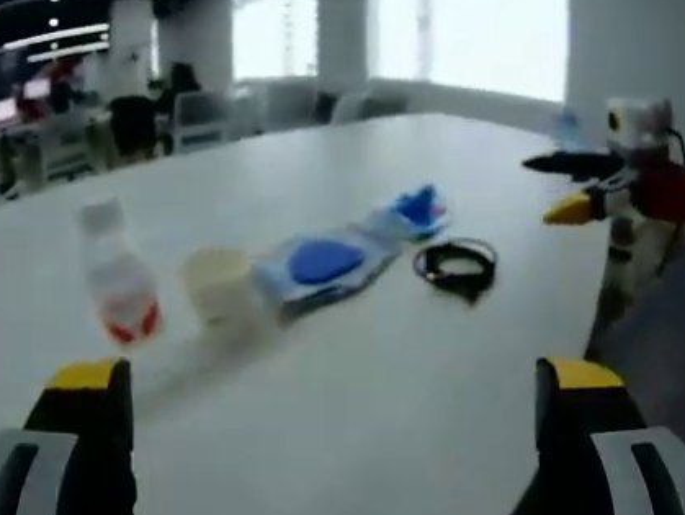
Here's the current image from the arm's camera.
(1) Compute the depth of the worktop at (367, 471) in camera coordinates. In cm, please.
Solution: 22 centimetres
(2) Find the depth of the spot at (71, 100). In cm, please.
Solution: 387 centimetres
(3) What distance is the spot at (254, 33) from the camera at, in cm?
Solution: 362 centimetres
